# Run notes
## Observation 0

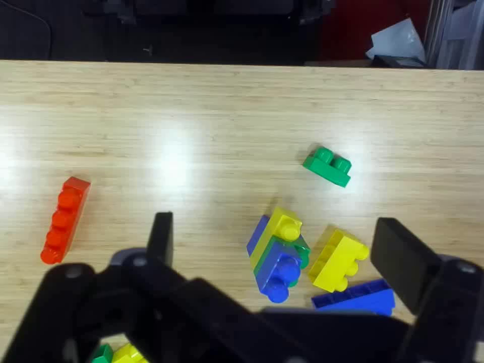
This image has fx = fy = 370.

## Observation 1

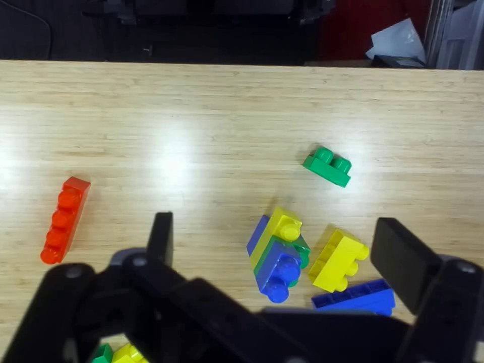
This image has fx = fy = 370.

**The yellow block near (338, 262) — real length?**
9.8 cm

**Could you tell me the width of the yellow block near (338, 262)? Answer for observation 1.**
6.1 cm

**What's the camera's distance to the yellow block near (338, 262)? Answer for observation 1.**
58.2 cm

